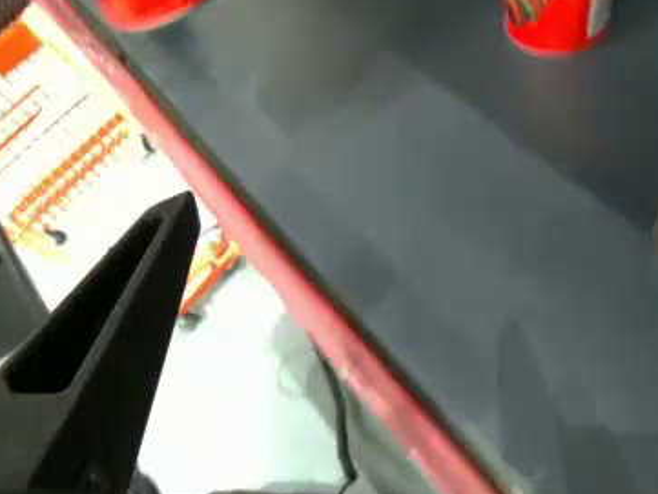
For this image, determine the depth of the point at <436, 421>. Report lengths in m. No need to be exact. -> 0.30
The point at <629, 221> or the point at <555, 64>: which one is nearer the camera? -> point at <629, 221>
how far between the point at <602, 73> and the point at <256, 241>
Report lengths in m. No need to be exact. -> 0.24
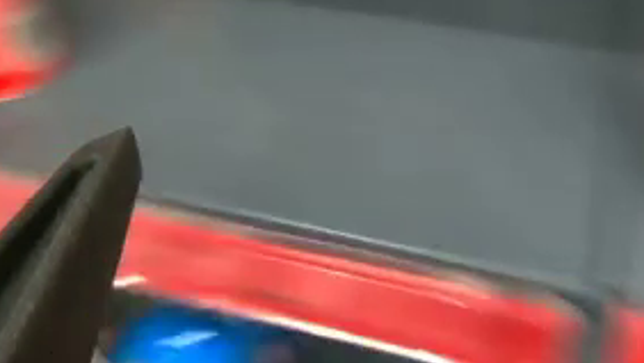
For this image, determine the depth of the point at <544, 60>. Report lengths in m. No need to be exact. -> 0.35
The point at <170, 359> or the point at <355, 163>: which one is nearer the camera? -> point at <355, 163>
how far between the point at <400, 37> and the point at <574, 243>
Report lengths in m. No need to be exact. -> 0.14
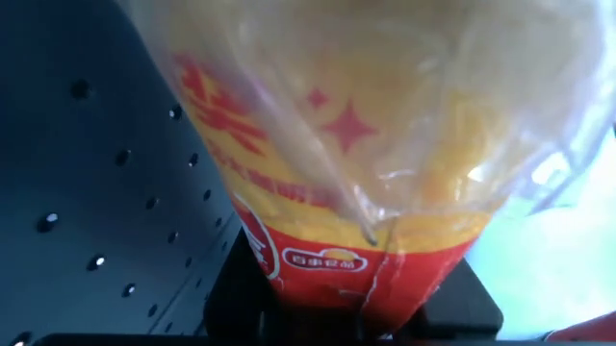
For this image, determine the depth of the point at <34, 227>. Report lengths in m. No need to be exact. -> 0.07
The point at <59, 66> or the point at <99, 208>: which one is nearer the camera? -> point at <59, 66>
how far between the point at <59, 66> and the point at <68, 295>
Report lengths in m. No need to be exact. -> 0.06
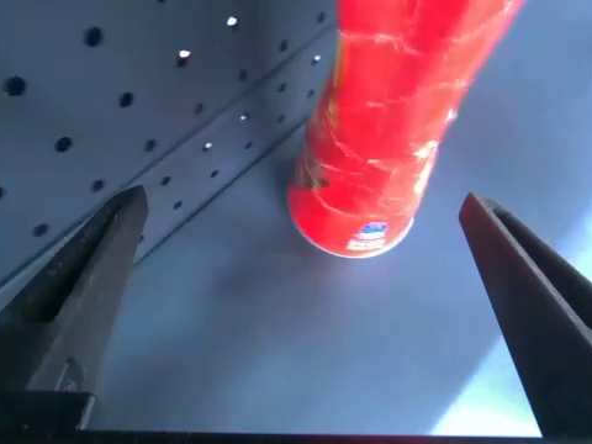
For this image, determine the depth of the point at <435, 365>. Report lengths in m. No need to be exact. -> 0.18
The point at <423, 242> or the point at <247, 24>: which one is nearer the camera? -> point at <247, 24>
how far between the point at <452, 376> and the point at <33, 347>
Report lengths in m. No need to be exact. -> 0.17
